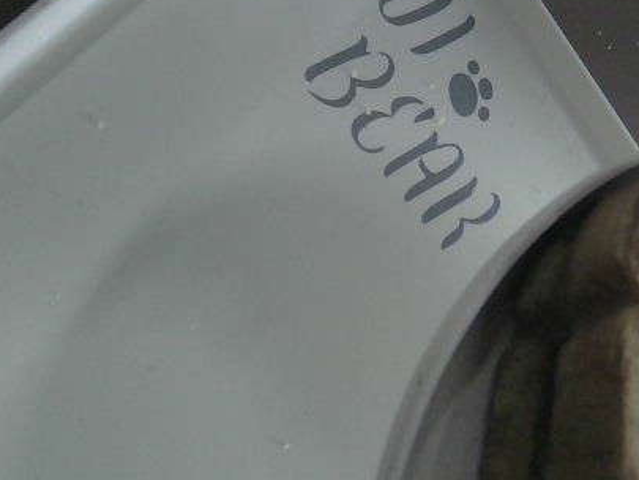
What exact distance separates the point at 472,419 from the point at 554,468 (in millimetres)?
33

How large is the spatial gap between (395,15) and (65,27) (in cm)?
10.6

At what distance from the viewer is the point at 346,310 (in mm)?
232

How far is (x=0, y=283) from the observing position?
0.608 ft

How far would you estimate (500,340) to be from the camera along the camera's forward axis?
0.177 m

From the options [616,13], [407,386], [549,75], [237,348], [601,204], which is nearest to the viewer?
[601,204]

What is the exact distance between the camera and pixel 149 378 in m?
0.203

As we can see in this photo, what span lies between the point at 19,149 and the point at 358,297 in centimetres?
10.9

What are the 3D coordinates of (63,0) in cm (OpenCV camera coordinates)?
(-6.7, -6.3, 19.0)

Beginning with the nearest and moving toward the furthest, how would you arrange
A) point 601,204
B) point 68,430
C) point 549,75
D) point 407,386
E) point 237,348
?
point 601,204
point 68,430
point 237,348
point 407,386
point 549,75

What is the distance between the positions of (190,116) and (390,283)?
0.084 m

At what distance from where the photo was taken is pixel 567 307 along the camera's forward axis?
0.503 ft

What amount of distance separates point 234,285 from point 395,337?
5.9 centimetres

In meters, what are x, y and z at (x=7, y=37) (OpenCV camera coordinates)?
(-0.079, -0.051, 0.183)

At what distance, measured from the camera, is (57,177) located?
0.191 m

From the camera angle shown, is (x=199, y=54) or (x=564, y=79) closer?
(x=199, y=54)

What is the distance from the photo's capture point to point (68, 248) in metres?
0.193

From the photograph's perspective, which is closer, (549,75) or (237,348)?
(237,348)

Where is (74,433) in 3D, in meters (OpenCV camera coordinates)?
(-0.064, 0.051, 0.194)

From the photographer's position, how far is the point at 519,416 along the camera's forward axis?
6.27 inches

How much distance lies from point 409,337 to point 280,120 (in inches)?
3.26

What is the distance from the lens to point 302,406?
8.88 inches
